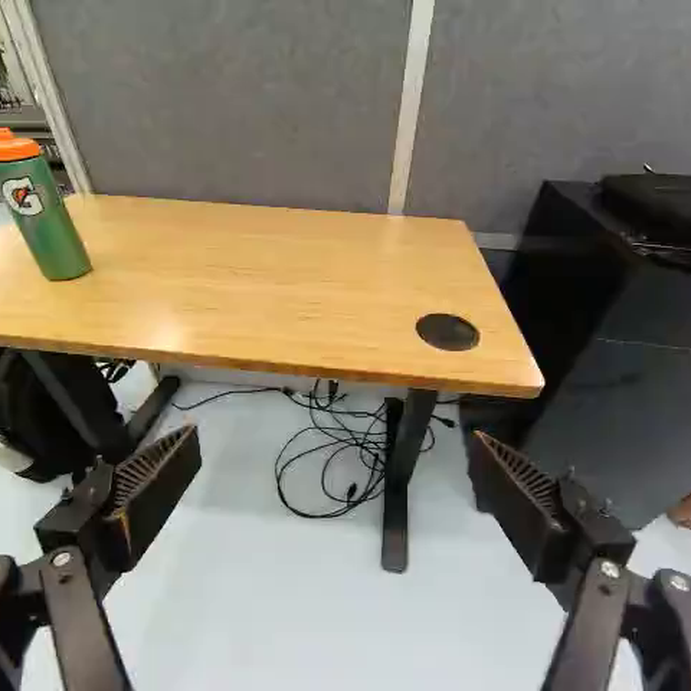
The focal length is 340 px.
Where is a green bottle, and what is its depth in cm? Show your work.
Location: (19, 169)
Endpoints: (14, 214), (58, 193)
Size in the image = sqrt((58 - 14)**2 + (214 - 193)**2) = 49 px
Actual size ~ 7.2 cm
Distance from the camera = focal length * actual size / size in the image = 340 * 7.2 / 49 = 50.0 cm
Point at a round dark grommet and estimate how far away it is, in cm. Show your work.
Location: (446, 331)
Endpoints: (418, 332), (477, 332)
Size in the image = 477 - 418 = 59 px
Actual size ~ 9.1 cm
Distance from the camera = focal length * actual size / size in the image = 340 * 9.1 / 59 = 52.4 cm
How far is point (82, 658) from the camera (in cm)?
7.8
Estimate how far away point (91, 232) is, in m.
0.75
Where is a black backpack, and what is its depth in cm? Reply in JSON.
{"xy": [25, 416], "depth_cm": 89.7}
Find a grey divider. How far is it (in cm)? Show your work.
Location: (255, 101)
Endpoints: (65, 105), (398, 105)
Size in the image = 398 - 65 = 333 px
Actual size ~ 81.7 cm
Distance from the camera = focal length * actual size / size in the image = 340 * 81.7 / 333 = 83.4 cm
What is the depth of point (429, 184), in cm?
87.2
